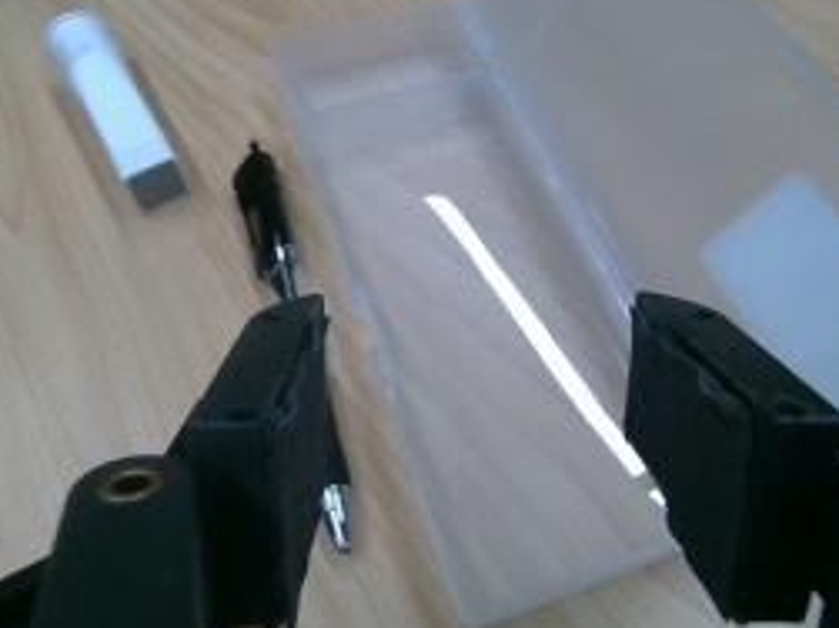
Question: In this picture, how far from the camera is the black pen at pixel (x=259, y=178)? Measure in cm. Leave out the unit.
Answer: 24.7

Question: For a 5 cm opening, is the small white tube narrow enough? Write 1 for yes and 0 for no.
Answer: 1

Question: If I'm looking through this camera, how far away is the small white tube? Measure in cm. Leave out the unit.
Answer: 26.4

